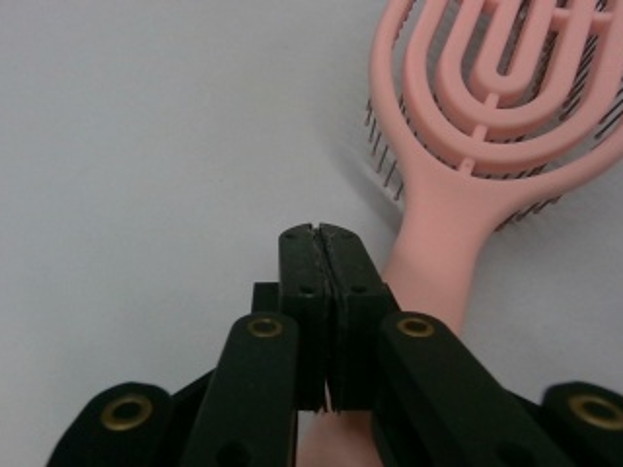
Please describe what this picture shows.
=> The picture shows a black gripper with its jaws together in front of a pink hairbrush with an openwork head, which lies on a plain light grey surface.
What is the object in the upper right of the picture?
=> The object in the upper right is a pink hairbrush.
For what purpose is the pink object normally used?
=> It is normally used for brushing and detangling hair.
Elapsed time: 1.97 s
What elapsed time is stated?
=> The stated elapsed time is 1.97 seconds.
Give me the depth of the brush handle @ x=437, y=263. Answer in centimetres.
=> ~8.7cm
